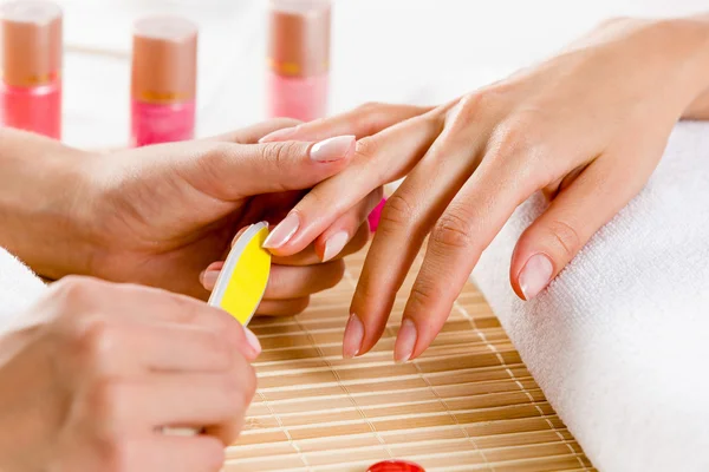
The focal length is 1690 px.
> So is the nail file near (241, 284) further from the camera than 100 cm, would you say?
No
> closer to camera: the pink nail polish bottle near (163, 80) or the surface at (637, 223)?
The surface at (637, 223)
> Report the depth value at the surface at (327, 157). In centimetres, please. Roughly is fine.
62 cm
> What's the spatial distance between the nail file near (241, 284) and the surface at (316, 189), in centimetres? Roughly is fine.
5 cm
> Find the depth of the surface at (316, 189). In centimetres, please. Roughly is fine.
63 cm
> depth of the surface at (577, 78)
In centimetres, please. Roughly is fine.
67 cm
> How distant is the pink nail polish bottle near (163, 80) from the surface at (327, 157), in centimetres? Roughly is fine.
21 cm
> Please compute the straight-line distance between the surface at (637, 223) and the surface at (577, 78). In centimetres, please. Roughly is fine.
7 cm
